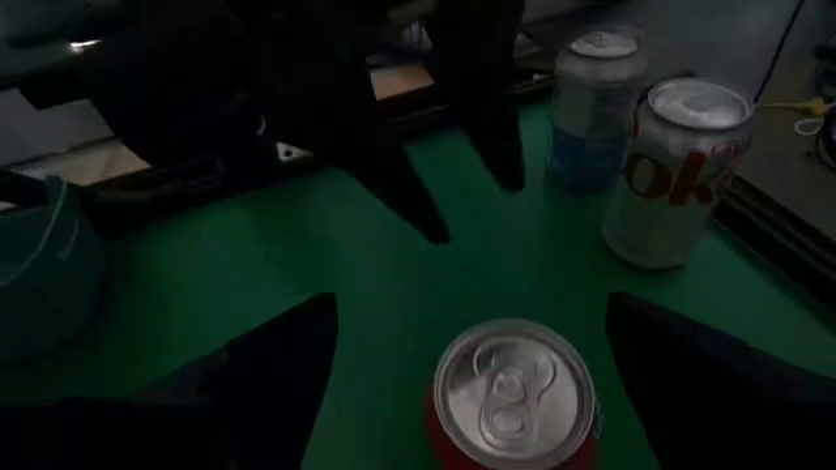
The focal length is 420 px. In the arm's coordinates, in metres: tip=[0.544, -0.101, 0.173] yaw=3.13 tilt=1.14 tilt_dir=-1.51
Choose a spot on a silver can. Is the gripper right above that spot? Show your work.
Silver can: pixel (602, 63)
Where the gripper would land: (471, 398)
Offset right in the image ≈ 0.117 m
Offset up in the image ≈ 0.249 m
Image right, in the arm's axes = (cos(yaw), sin(yaw)) = (cos(3.13), sin(3.13)) = (-1.000, 0.012)
Image up, in the arm's axes = (-sin(yaw), cos(yaw)) = (-0.012, -1.000)
Move = offset right × image right + offset up × image up = 0.117 × (-1.000, 0.012) + 0.249 × (-0.012, -1.000) = (-0.120, -0.248) m
New position = tip + move = (0.544, -0.101) + (-0.120, -0.248) = (0.424, -0.349) m
Length of the move = √((-0.120)² + (-0.248)²) = 0.276 m
Lined up (within 0.02 m)? 0.276 ≥ 0.02, so no
